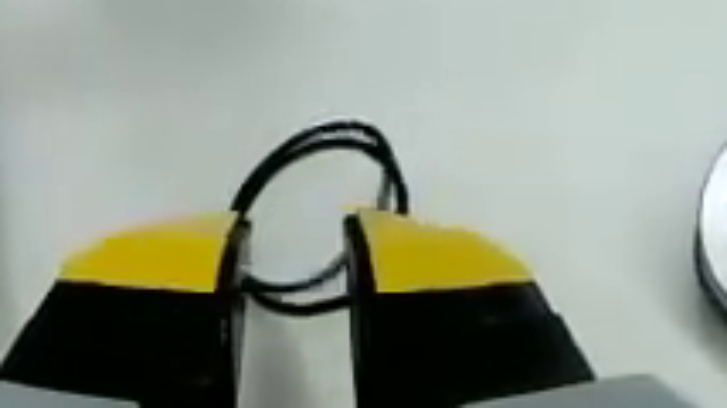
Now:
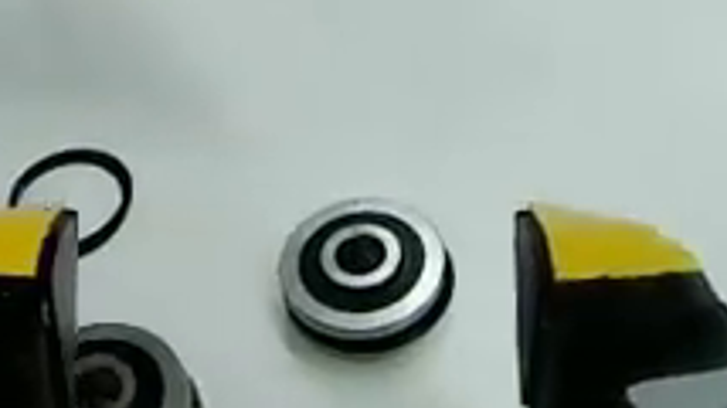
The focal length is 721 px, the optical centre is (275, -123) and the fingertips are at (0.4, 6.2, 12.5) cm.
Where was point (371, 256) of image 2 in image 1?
out of view
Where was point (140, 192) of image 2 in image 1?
[409, 161]
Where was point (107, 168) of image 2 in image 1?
[354, 146]
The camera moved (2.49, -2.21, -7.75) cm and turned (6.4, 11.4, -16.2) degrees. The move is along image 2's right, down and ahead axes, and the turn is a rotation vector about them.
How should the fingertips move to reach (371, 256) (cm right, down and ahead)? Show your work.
Match in image 1: out of view, so can't triangulate
Depth by eye ≈ 15.9 cm
Right of the camera ≈ 2.4 cm
Down from the camera ≈ 9.3 cm
Offset = (right, down, depth) − fingertips = (2.4, 9.3, 15.9) − (0.4, 6.2, 12.5) = (2.0, 3.1, 3.4) cm
Would closing now pinch that exact spot? no
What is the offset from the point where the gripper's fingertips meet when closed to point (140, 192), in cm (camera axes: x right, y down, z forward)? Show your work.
Match in image 1: (409, 161)
Lens distortion: too large to triangulate
Depth by eye ≈ 21.3 cm
Right of the camera ≈ -4.3 cm
Down from the camera ≈ 10.1 cm
Offset = (right, down, depth) − fingertips = (-4.3, 10.1, 21.3) − (0.4, 6.2, 12.5) = (-4.7, 3.9, 8.8) cm
Would closing now pinch that exact spot? no
